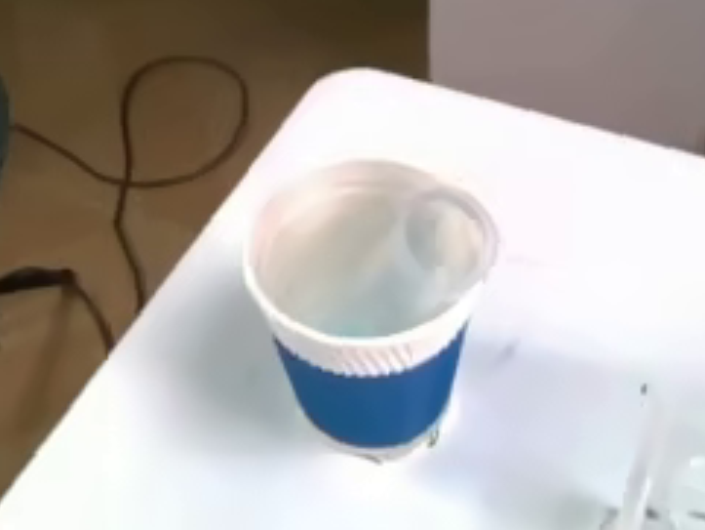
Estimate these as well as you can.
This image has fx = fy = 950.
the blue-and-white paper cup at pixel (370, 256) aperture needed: 7.0 centimeters.
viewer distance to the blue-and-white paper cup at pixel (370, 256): 29.9 centimeters.
